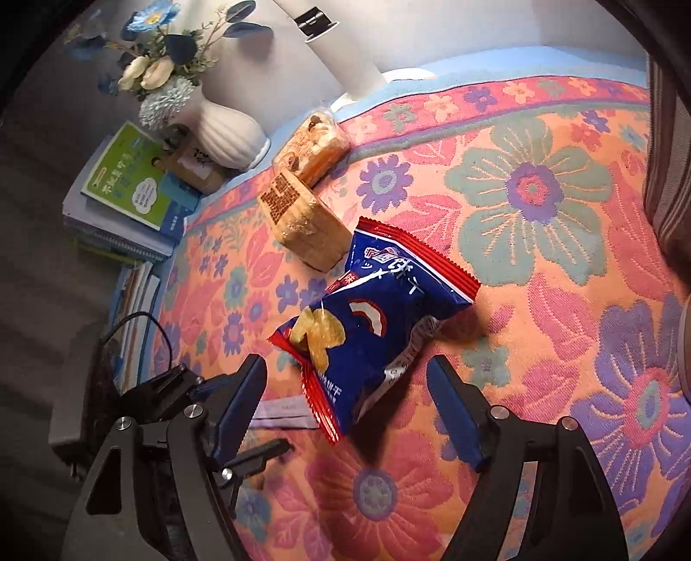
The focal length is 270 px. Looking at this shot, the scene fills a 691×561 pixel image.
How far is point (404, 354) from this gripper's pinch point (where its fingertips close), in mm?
30

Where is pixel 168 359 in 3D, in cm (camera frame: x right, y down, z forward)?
(-25.3, 10.3, 31.4)

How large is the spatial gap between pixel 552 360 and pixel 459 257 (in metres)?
0.081

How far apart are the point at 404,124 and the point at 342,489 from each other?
0.279m

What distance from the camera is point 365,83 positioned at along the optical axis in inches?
9.39

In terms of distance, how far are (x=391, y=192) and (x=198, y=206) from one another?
485mm

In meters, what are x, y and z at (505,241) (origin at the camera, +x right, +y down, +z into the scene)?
(0.094, -0.027, 0.132)

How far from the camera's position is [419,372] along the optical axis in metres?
0.138

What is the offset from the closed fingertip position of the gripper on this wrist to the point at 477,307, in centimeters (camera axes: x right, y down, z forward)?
(7.2, -2.6, 0.3)

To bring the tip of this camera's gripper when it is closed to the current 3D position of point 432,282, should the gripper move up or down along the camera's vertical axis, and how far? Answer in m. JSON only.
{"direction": "up", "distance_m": 0.039}

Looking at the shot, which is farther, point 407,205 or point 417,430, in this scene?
point 407,205

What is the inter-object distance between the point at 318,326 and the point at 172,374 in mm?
171

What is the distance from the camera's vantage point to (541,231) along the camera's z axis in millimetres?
119

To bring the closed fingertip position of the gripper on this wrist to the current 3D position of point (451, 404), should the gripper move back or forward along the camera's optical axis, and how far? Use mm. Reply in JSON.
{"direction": "back", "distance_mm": 43}

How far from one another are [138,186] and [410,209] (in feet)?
1.708

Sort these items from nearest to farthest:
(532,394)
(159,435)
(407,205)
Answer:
1. (159,435)
2. (532,394)
3. (407,205)

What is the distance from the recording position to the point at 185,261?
384mm

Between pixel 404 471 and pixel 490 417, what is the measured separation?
8.1cm

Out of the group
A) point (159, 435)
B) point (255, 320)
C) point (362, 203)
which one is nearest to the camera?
point (159, 435)

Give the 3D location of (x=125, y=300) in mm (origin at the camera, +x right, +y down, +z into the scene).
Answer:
(-517, 31, 473)

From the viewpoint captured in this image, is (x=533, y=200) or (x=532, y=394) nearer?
(x=532, y=394)

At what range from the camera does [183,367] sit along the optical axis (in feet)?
0.661

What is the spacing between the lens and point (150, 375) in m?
0.346

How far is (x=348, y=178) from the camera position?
8.72 inches

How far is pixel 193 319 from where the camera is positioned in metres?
0.301

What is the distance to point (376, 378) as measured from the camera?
121 millimetres

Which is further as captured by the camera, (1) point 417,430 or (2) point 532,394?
(1) point 417,430
